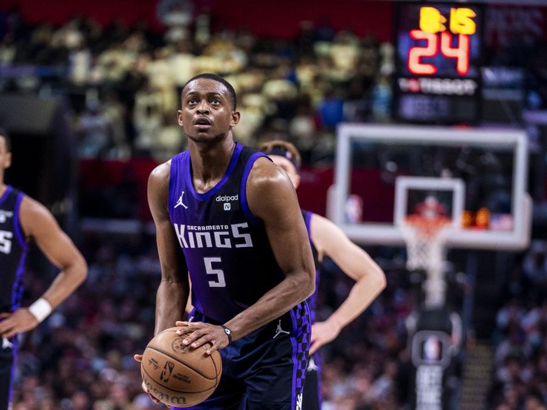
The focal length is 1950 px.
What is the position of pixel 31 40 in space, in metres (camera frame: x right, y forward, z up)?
(-5.13, 41.22, 3.48)

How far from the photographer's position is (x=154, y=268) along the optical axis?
3584cm

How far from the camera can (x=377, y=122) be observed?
3250 cm

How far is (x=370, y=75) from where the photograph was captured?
123 feet

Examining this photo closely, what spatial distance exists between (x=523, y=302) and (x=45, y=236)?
2242cm

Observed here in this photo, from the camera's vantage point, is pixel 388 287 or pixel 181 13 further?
pixel 181 13

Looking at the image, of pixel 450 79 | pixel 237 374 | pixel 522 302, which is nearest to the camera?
pixel 237 374

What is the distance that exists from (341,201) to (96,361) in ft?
18.4

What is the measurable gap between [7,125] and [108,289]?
7.23m

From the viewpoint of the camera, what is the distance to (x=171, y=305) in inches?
363

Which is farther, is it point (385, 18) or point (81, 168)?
point (385, 18)

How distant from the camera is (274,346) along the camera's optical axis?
8.77 m

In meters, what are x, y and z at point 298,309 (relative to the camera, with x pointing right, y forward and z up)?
(0.11, 9.02, -0.49)

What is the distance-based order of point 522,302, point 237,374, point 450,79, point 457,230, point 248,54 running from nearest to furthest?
point 237,374 < point 450,79 < point 457,230 < point 522,302 < point 248,54

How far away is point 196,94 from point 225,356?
1244 millimetres

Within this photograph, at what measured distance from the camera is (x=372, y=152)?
3144cm

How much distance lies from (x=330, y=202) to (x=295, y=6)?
1976 cm

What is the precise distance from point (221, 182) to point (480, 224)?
18334mm

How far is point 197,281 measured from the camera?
8898 millimetres

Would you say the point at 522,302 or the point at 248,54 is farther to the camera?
the point at 248,54

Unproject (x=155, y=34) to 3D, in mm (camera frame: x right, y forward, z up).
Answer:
(-2575, 42624, 3732)

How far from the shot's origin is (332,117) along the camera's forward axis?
116ft

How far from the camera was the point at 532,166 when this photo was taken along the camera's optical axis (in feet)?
112
